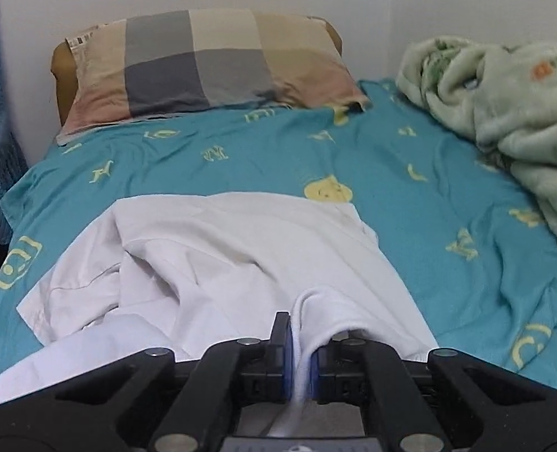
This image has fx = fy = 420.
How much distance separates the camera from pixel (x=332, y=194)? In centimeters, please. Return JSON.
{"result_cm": 55.5}
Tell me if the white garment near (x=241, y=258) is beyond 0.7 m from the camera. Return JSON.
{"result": false}
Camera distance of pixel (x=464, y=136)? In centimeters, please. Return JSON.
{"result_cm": 77.6}
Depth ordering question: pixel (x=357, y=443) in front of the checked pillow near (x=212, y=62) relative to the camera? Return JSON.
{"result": true}
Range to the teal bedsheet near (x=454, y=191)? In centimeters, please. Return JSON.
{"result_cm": 60.2}
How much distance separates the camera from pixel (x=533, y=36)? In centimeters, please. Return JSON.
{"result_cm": 87.1}
